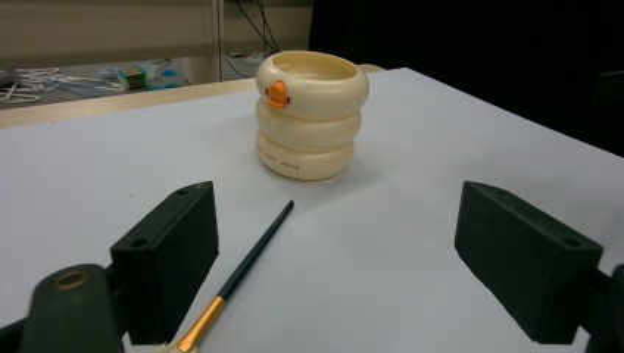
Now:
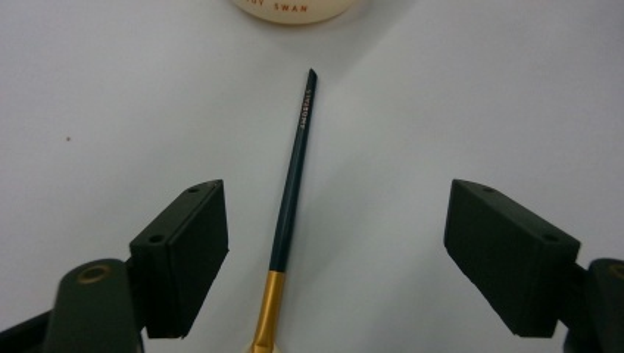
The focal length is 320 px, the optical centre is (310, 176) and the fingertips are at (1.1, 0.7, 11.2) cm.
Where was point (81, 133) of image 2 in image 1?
[140, 194]
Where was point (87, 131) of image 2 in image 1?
[144, 194]
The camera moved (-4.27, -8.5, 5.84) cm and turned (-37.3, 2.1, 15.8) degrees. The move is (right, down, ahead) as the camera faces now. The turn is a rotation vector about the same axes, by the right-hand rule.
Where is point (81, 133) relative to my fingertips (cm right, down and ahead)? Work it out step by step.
Same point in image 1: (140, 194)
Lens distortion: small
Corrected for the turn = (140, 194) rotated by (37.3, -2.1, -15.8) degrees = (80, 23)
Shift in y = 23 − 133 = -110 px
Pixels from centre = 23 − 176 = -153 px
Depth = (focal length × move down − pixels from centre × move ahead) / shift = (320 × (-8.5) − (-153) × 5.84) / (-110) = (-2720 − (-893.52)) / (-110) = -1826.48 / (-110) = 16.6 cm
Right of the camera = (x − centre x) × depth / focal length = (81 − 310) × 16.6 / 320 = -11.9 cm
Down from the camera = (y − centre y) × depth / focal length = (133 − 176) × 16.6 / 320 = -2.2 cm
Offset = (right, down, depth) − fingertips = (-11.9, -2.2, 16.6) − (1.1, 0.7, 11.2) = (-13.0, -2.9, 5.4) cm
Between the fingers? no
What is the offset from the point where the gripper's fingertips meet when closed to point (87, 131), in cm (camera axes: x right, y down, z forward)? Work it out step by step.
Same point in image 1: (144, 194)
Lens distortion: small
Corrected for the turn = (144, 194) rotated by (37.3, -2.1, -15.8) degrees = (84, 22)
Shift in y = 22 − 131 = -109 px
Pixels from centre = 22 − 176 = -154 px
Depth = (focal length × move down − pixels from centre × move ahead) / shift = (320 × (-8.5) − (-154) × 5.84) / (-109) = (-2720 − (-899.36)) / (-109) = -1820.64 / (-109) = 16.7 cm
Right of the camera ≈ -11.8 cm
Down from the camera ≈ -2.3 cm
Offset = (right, down, depth) − fingertips = (-11.8, -2.3, 16.7) − (1.1, 0.7, 11.2) = (-12.9, -3.0, 5.5) cm
Between the fingers? no
